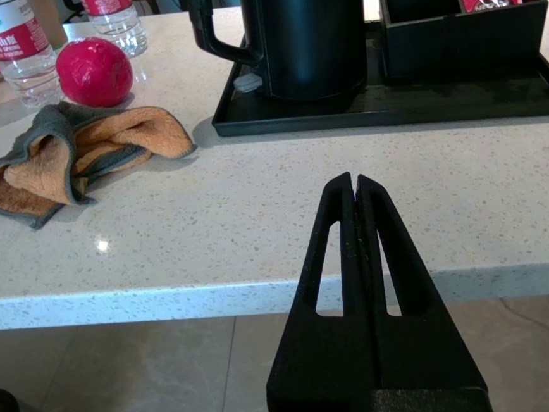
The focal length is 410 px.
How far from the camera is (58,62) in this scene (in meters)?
0.48

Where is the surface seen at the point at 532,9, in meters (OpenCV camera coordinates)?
(0.265, -0.202, 0.397)

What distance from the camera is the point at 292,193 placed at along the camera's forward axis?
0.36 m

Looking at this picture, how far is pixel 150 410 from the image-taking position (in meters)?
1.21

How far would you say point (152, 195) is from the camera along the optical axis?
38.9 cm

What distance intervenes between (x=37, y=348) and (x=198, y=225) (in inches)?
53.93

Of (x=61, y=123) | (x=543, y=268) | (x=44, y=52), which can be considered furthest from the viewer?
(x=44, y=52)

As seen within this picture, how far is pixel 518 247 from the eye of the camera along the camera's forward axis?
0.905ft

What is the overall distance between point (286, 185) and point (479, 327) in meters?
1.05

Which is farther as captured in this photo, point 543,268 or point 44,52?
point 44,52

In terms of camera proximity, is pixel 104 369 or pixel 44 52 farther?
pixel 104 369

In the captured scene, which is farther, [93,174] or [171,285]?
[93,174]

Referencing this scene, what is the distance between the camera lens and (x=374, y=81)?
47.5cm

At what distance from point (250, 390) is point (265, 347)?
0.435ft

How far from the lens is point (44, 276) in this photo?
33.8 centimetres

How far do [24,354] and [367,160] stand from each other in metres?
1.48

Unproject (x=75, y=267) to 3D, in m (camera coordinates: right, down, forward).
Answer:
(-0.153, 0.048, 0.339)

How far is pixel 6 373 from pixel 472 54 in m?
1.56

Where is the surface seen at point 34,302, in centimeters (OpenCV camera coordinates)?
(-17.7, 7.2, 32.7)

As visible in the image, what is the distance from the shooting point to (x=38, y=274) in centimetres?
34.0

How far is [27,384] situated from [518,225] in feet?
4.97

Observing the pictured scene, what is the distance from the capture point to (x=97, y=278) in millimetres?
326

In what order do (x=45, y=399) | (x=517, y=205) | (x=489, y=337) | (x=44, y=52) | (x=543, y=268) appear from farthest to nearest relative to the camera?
(x=45, y=399), (x=489, y=337), (x=44, y=52), (x=517, y=205), (x=543, y=268)
